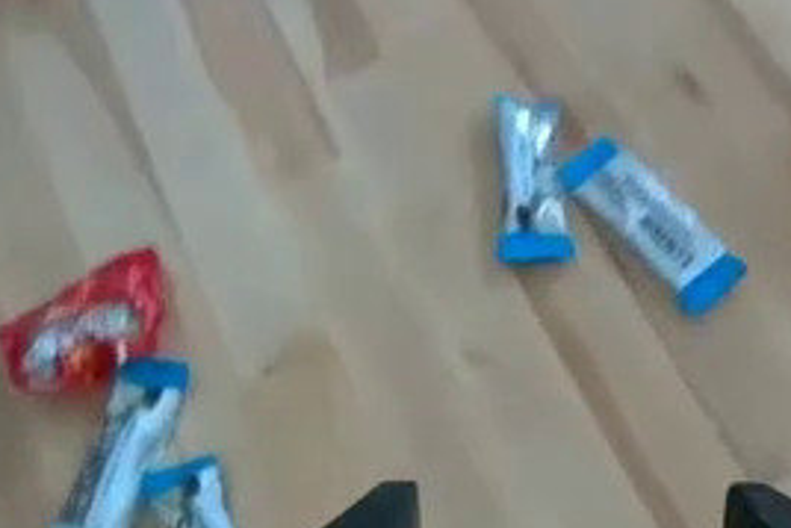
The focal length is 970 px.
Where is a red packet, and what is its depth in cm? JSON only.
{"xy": [81, 334], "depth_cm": 41.7}
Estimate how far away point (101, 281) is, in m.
0.43
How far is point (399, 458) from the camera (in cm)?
40.7
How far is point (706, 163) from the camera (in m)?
0.46
